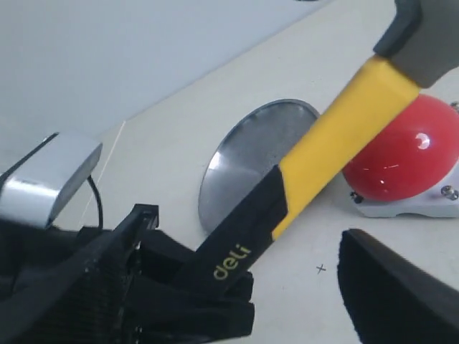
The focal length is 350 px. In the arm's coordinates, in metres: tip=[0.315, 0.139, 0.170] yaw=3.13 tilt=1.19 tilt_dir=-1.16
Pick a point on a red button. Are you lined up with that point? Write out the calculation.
Red button: pixel (413, 153)
Where the gripper would land if lowered straight down: (444, 341)
Offset right in the image ≈ 0.035 m, ignoring height (the point only appears left of the landing spot because of the viewpoint)
Offset up in the image ≈ 0.107 m
Image right, in the arm's axes = (cos(yaw), sin(yaw)) = (cos(3.13), sin(3.13)) = (-1.000, 0.012)
Image up, in the arm's axes = (-sin(yaw), cos(yaw)) = (-0.012, -1.000)
Move = offset right · image right + offset up · image up = 0.035 · (-1.000, 0.012) + 0.107 · (-0.012, -1.000) = (-0.036, -0.107) m
Goal = tip + move = (0.315, 0.139) + (-0.036, -0.107) = (0.279, 0.032) m
Distance to move = √((-0.036)² + (-0.107)²) = 0.113 m
Lined up (within 0.02 m)? 0.113 ≥ 0.02, so no
